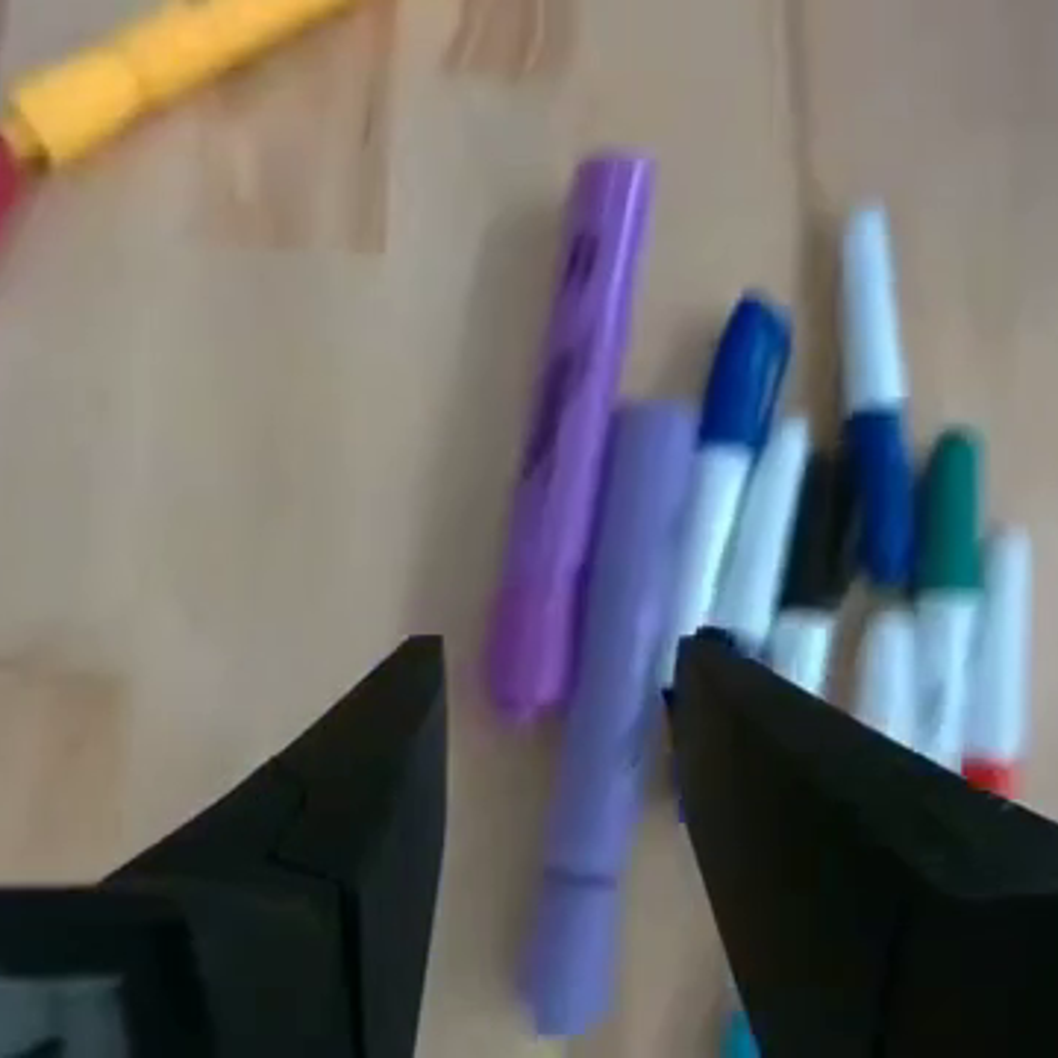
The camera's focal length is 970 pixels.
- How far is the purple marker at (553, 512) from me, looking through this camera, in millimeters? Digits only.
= 195
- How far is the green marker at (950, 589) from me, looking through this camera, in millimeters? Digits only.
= 200
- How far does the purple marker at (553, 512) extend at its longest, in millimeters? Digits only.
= 121
